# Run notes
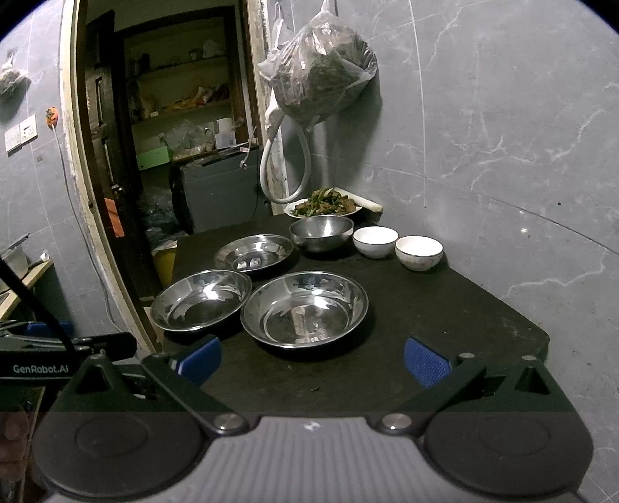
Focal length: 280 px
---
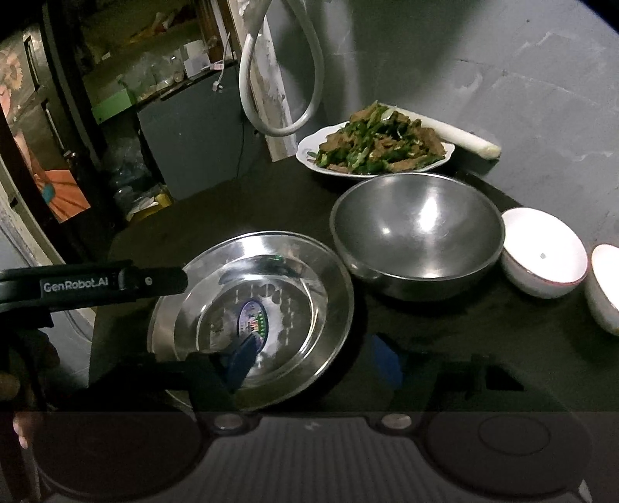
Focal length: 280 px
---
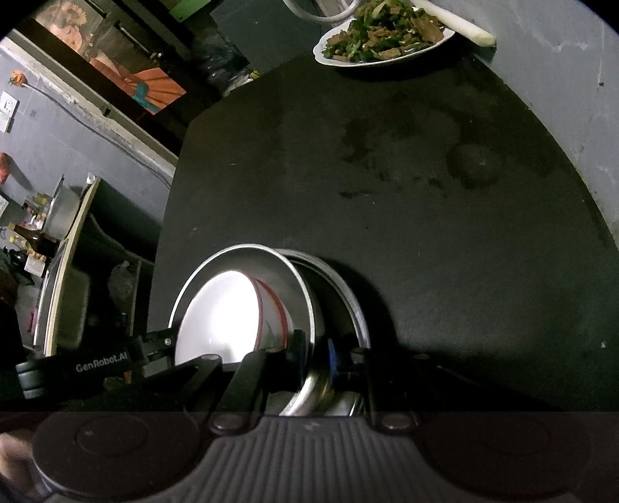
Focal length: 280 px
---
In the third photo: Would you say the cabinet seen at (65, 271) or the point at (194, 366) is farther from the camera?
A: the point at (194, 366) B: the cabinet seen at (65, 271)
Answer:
B: the cabinet seen at (65, 271)
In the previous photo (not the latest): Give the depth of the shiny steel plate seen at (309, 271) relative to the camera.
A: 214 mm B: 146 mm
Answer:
A: 214 mm
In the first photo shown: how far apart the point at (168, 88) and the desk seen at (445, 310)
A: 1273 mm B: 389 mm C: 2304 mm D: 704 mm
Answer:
C: 2304 mm
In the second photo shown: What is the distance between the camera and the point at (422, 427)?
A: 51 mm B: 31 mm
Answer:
A: 51 mm
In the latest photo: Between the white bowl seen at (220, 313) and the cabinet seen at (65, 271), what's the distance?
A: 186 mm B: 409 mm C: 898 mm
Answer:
C: 898 mm
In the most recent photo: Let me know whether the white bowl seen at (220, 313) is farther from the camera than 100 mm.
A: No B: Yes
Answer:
B: Yes
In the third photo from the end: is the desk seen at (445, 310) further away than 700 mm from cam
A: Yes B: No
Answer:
B: No
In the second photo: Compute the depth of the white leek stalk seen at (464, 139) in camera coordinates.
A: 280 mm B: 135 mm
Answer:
A: 280 mm
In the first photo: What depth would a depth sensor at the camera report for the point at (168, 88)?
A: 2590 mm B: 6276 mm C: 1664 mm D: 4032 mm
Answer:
C: 1664 mm
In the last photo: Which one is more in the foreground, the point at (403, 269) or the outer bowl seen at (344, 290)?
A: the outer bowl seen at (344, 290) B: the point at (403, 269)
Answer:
A: the outer bowl seen at (344, 290)
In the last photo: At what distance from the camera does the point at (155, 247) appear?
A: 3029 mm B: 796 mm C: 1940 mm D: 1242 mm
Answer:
D: 1242 mm
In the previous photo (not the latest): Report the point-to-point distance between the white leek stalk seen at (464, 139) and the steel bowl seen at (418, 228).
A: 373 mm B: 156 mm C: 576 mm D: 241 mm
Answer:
B: 156 mm
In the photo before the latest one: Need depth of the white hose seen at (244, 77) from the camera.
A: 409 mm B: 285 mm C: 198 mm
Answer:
A: 409 mm
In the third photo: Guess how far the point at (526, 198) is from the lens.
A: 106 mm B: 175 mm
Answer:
B: 175 mm
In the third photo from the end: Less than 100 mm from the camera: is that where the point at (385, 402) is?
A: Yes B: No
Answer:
B: No
